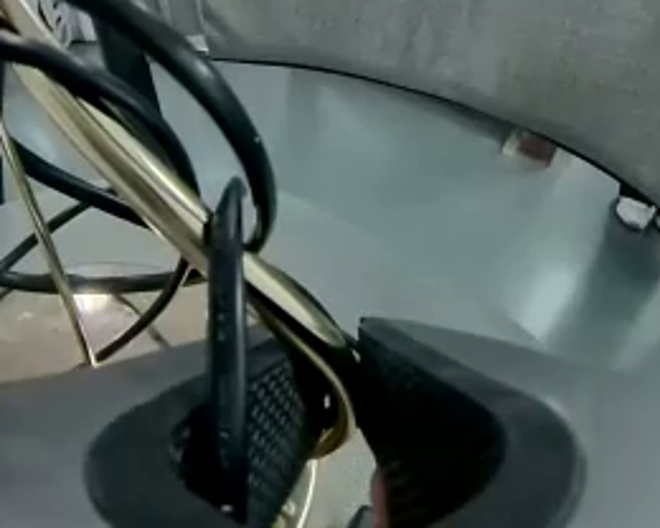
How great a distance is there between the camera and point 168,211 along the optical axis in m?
0.092

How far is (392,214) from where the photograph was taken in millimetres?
1103

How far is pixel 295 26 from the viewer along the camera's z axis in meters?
0.275

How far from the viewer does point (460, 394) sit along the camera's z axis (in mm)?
80

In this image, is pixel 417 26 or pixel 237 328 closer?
pixel 237 328

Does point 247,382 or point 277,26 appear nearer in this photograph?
point 247,382

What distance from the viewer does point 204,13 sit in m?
0.248

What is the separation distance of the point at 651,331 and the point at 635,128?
2.980 feet

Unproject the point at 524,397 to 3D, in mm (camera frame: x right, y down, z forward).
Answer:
(37, 28, 73)

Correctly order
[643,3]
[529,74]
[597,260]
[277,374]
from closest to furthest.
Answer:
[277,374]
[643,3]
[529,74]
[597,260]

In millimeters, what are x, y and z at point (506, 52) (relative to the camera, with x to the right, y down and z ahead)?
(136, -152, 242)

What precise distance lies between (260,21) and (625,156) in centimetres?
30.2

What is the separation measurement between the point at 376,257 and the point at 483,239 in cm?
87.7

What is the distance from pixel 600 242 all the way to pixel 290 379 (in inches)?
51.26

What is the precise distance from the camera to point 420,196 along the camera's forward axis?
1.179m

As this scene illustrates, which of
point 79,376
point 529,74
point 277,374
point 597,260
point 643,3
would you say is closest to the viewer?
point 79,376

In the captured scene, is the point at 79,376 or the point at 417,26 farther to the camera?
the point at 417,26

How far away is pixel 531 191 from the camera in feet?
4.130

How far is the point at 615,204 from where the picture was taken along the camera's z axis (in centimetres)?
124.5

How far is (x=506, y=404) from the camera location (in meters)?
0.073

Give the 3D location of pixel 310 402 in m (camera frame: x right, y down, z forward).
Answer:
(-0.005, 0.040, 0.115)

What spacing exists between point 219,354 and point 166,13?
10.61 inches

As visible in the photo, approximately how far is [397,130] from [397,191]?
0.440m
